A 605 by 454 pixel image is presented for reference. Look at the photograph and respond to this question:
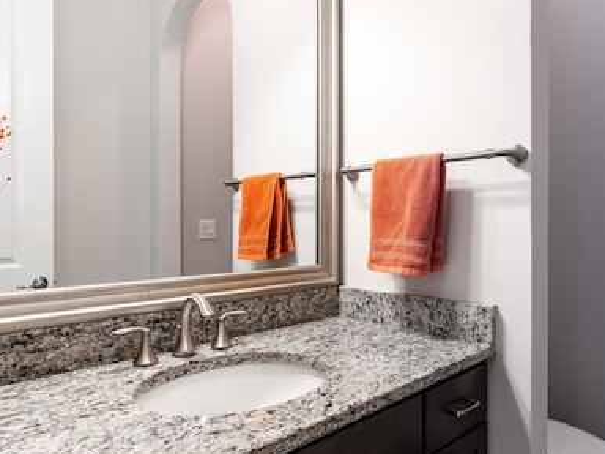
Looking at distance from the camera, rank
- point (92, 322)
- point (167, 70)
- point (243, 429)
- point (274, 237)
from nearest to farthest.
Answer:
point (243, 429)
point (92, 322)
point (167, 70)
point (274, 237)

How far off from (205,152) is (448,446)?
37.0 inches

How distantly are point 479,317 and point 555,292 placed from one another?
41.6 inches

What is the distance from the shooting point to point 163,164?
45.5 inches

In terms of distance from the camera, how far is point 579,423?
1.84 meters

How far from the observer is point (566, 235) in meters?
1.89

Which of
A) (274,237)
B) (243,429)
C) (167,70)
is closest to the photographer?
(243,429)

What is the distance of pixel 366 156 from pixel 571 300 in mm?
1163

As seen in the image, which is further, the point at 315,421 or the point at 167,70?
the point at 167,70

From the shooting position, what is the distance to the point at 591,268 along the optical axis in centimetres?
180

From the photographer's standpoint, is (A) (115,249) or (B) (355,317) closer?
(A) (115,249)

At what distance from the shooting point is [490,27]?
3.68ft

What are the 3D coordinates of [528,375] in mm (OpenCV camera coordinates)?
(543, 357, 1057)

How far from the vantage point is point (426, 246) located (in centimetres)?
114

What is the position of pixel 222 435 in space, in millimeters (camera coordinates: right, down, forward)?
(-111, 295, 646)

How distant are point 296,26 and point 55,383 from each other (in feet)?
3.86

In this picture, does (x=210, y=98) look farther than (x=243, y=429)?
Yes

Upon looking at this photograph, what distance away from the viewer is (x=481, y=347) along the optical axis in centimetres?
108

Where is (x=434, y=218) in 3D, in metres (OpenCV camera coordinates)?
(0.34, -0.02, 1.15)

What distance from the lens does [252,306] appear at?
125 centimetres

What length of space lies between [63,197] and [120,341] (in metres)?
0.33

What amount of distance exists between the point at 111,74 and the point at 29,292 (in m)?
0.50

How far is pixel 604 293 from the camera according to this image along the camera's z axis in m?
1.76
